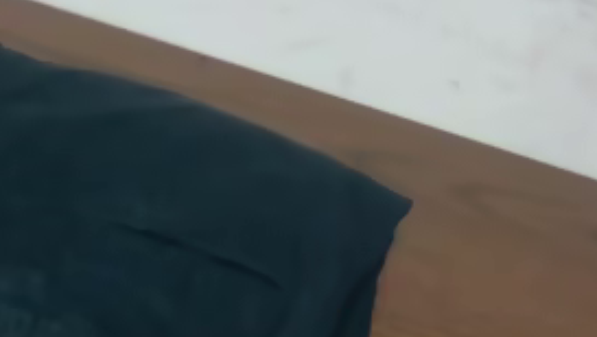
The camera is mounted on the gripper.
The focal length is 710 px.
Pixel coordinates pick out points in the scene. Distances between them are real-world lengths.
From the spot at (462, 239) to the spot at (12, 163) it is 274 millimeters.
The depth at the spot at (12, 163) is 329 millimeters.
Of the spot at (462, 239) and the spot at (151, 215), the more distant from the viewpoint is the spot at (462, 239).
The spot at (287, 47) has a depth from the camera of 601 millimeters.
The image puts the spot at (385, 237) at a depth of 384 millimeters.
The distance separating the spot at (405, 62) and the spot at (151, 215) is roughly 320 millimeters.
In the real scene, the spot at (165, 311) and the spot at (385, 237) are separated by 139 millimeters, point to point.
